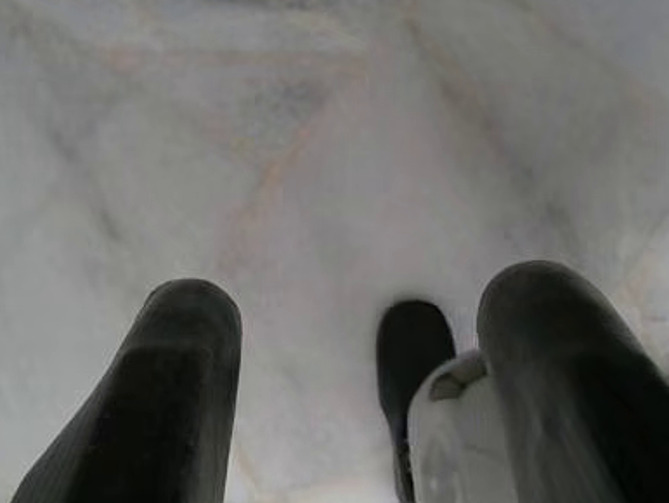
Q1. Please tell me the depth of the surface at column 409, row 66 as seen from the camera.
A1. Its depth is about 62 centimeters.

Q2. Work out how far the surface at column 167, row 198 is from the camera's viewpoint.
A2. 62 centimeters from the camera.

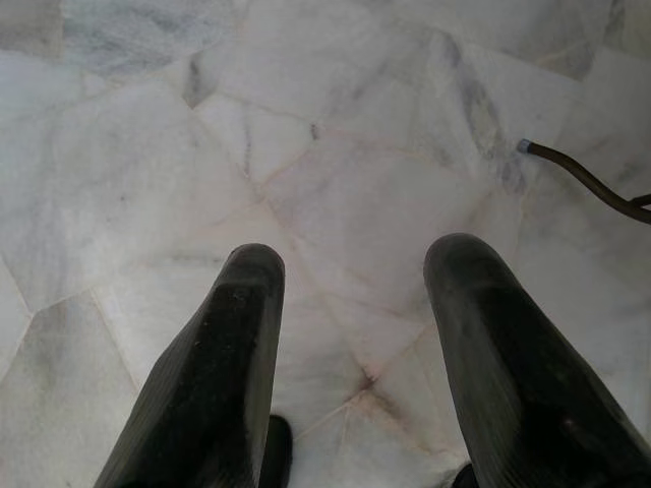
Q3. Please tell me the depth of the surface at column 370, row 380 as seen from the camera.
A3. Its depth is about 65 centimeters.

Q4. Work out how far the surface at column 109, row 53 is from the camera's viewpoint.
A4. 73 centimeters from the camera.

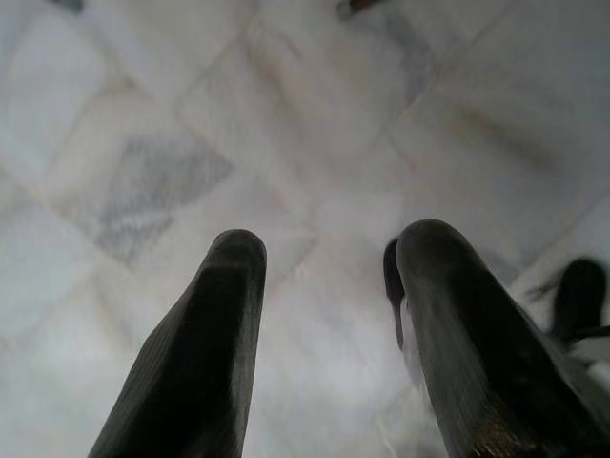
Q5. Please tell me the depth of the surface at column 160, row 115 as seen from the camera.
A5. Its depth is about 62 centimeters.

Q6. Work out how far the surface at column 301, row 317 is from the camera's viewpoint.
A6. 63 centimeters from the camera.

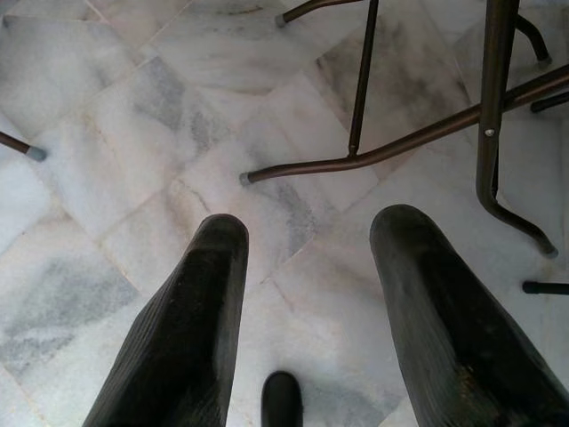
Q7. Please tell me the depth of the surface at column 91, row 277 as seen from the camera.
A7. Its depth is about 67 centimeters.

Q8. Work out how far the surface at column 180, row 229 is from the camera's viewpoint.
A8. 70 centimeters from the camera.

